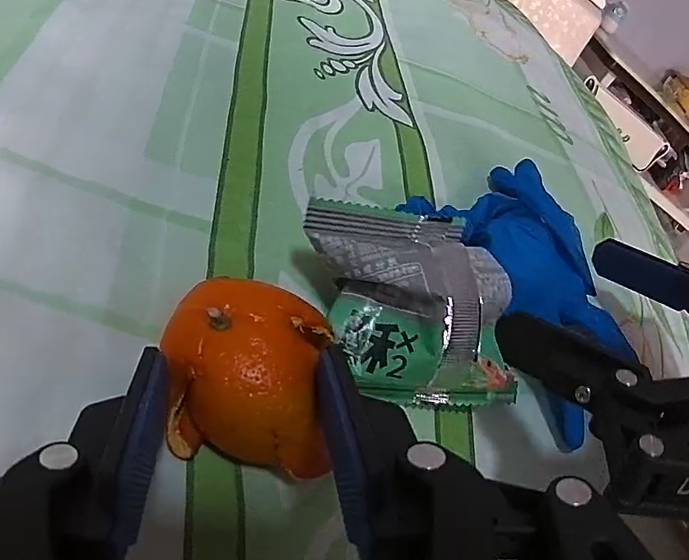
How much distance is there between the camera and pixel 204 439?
4.91 inches

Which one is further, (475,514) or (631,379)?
(631,379)

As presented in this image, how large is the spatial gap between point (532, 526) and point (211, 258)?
12.3cm

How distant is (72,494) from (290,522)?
0.072 meters

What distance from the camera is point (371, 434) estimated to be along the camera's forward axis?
0.297 feet

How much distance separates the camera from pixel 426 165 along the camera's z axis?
0.243 metres

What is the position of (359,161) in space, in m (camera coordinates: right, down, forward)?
(0.007, -0.053, 0.223)

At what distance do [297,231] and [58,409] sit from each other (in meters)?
0.104

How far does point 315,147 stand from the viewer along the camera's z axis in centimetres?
21.4

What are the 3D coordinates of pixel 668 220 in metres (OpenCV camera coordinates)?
(1.780, -0.265, 2.327)

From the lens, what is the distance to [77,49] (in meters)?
0.176

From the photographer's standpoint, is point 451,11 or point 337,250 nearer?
point 337,250

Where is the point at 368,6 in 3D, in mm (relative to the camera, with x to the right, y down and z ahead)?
(25, -199, 334)

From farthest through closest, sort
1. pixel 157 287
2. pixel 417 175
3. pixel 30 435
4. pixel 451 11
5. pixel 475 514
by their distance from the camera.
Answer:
pixel 451 11, pixel 417 175, pixel 157 287, pixel 30 435, pixel 475 514

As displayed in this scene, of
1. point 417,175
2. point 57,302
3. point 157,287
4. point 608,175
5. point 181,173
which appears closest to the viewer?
point 57,302

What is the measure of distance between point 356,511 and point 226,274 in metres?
0.098

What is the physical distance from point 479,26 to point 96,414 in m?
0.435

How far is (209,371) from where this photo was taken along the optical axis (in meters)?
0.116

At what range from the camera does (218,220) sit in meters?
0.167

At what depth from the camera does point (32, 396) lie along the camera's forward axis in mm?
105

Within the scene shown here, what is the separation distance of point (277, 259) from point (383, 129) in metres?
0.108

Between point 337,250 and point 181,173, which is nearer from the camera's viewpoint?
point 337,250

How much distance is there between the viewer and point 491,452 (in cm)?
16.8
